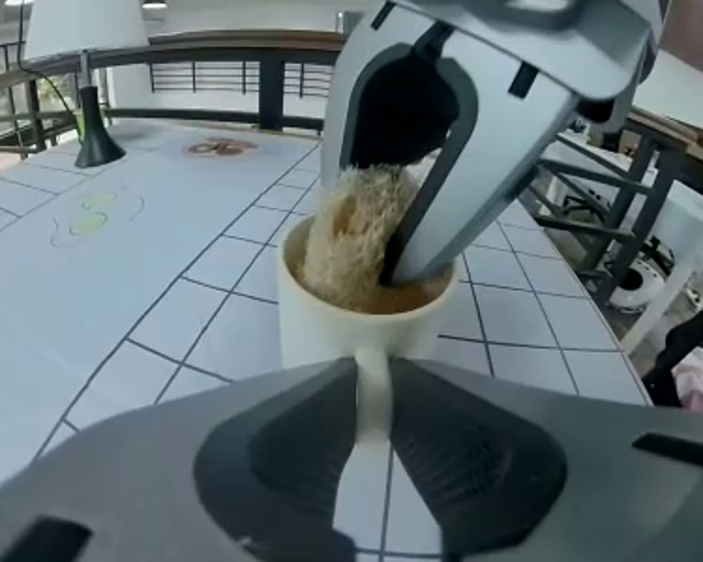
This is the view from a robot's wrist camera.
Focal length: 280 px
pixel <595, 278> distance from lens (cm) ... 88.6
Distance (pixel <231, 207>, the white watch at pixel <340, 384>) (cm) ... White watch not visible
cup visible ... Yep
the scrubber at pixel <355, 235> → pixel <111, 148> length (cm) ... 57.5
